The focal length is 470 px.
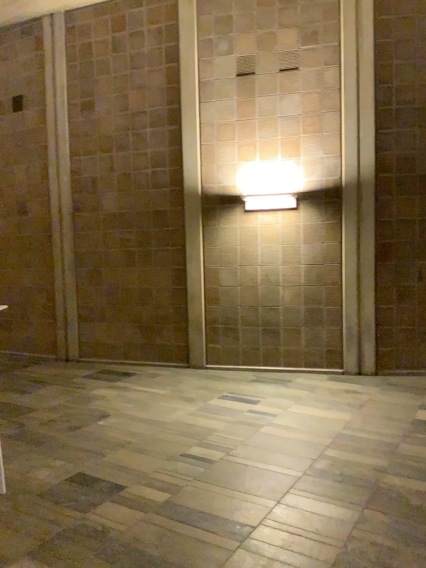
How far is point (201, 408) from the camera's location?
4.45 meters

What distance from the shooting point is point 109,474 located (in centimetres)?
314

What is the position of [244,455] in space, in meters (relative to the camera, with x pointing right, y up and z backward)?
(0.23, -1.28, -3.41)

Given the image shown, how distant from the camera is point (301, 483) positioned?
2961mm

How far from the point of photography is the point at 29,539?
2447 mm

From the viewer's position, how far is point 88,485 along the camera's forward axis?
3.00 m

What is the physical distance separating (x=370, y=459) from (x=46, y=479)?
7.21 feet

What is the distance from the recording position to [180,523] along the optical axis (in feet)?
8.38

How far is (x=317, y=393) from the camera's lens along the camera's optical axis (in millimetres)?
4758

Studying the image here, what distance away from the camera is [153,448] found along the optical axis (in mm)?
3545

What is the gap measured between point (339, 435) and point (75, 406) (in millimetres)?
2447

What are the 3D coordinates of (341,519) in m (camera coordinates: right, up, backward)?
(0.70, -1.31, -2.56)

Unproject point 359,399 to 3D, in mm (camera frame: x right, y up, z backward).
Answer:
(1409, -1163, -4508)

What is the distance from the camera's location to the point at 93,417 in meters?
4.22
